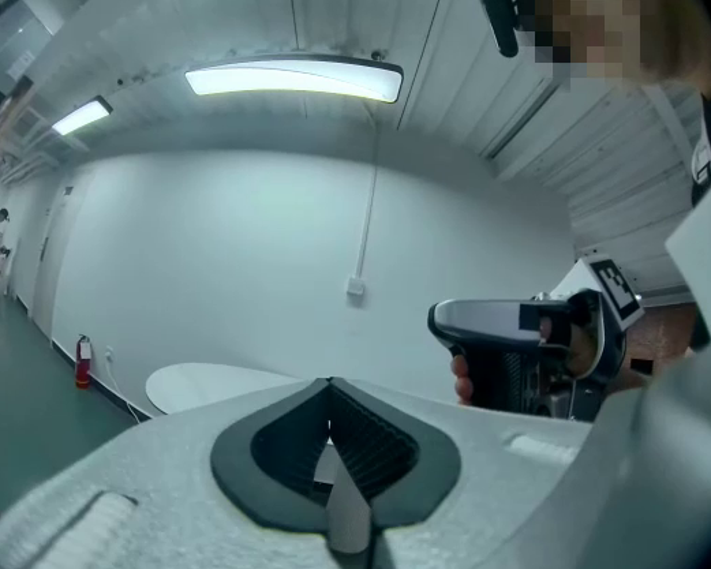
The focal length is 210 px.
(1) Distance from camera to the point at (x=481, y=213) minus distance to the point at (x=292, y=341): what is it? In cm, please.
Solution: The range offset of the point at (x=481, y=213) beyond the point at (x=292, y=341) is 23.1 cm.
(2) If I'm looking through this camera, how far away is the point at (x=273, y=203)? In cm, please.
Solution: Judging by eye, the point at (x=273, y=203) is 119.2 cm from the camera.
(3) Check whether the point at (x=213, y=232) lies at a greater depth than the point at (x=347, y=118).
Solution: no
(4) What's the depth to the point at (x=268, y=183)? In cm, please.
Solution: The point at (x=268, y=183) appears at a camera distance of 120.8 cm.
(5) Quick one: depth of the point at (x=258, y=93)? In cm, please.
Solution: Looking through the camera, the point at (x=258, y=93) is about 109.0 cm away.
